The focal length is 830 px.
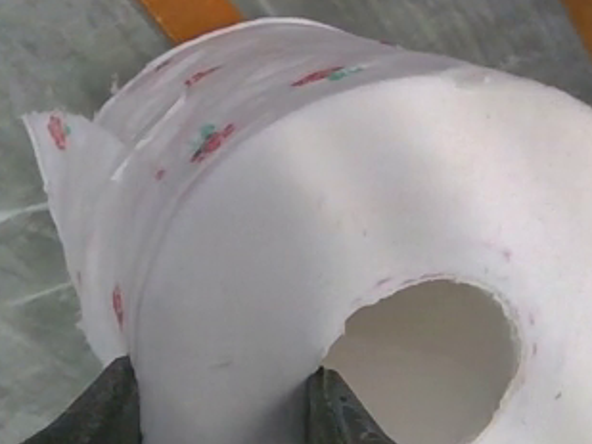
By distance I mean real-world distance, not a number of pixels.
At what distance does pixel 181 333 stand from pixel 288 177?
0.030m

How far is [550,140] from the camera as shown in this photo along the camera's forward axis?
0.137 metres

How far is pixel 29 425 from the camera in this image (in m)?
0.290

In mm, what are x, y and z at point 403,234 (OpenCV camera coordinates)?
(17, 2, 134)

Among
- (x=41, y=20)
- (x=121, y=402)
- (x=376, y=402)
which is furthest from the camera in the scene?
(x=41, y=20)

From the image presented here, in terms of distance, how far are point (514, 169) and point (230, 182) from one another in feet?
0.154

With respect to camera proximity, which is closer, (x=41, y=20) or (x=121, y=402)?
(x=121, y=402)

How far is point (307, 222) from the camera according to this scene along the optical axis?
12.9 cm

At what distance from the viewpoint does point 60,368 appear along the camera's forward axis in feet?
0.938

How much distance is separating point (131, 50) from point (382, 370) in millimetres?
145

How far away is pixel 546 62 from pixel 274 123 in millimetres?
212

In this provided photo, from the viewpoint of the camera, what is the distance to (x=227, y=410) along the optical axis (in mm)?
135

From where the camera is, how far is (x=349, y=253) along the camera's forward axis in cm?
13.2

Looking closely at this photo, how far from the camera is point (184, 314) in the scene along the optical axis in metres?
0.128

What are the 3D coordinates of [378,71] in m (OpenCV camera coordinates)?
(0.013, -0.023, 0.130)

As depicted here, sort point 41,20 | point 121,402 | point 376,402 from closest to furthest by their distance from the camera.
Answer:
point 121,402 → point 376,402 → point 41,20

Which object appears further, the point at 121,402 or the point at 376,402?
the point at 376,402

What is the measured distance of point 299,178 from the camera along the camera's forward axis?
0.127 metres

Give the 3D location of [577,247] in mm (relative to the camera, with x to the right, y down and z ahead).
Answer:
(49, 5, 145)

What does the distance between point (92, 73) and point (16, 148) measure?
0.033 m

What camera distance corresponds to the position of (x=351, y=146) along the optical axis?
128 millimetres

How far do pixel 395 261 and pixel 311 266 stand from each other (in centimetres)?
1.4

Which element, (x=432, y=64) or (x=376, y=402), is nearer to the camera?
(x=432, y=64)
